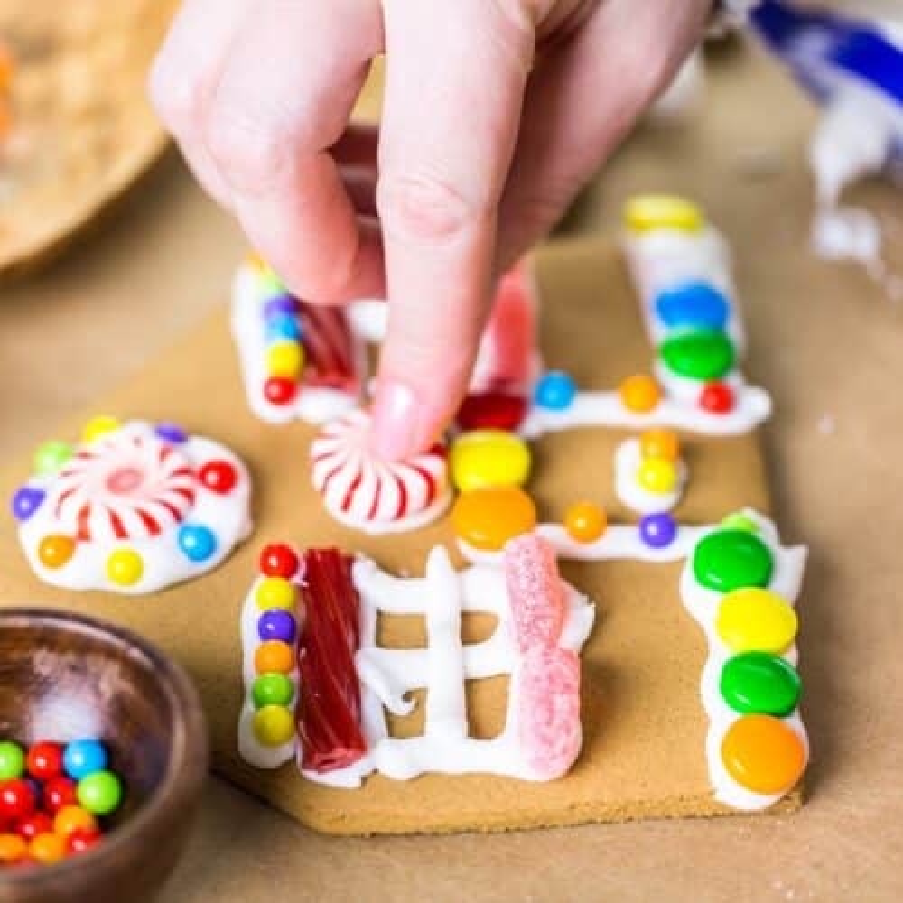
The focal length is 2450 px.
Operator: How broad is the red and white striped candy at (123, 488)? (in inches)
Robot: about 1.0 in
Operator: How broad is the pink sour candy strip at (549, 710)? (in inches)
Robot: about 0.4 in
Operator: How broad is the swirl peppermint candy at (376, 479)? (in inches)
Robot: about 1.0 in
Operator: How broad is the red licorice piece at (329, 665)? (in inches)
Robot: about 0.3 in
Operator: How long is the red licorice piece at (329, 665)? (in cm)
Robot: about 3.4 cm
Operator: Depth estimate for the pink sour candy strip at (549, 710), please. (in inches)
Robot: about 14.6 in
